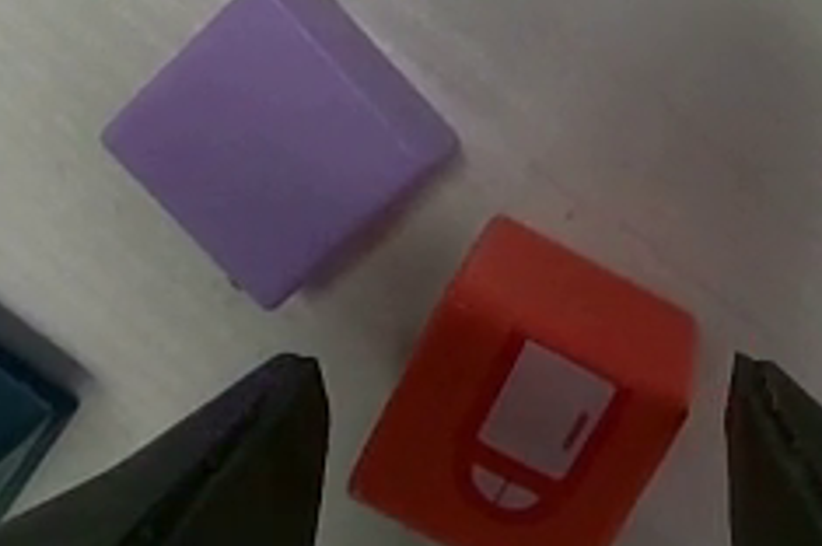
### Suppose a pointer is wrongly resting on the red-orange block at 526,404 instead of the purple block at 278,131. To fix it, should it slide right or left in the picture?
left

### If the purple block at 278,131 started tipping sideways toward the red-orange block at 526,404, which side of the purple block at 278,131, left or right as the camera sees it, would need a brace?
right

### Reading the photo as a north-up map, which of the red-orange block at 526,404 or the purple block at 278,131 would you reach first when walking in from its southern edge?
the red-orange block

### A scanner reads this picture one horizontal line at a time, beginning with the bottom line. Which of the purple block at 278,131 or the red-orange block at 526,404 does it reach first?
the red-orange block

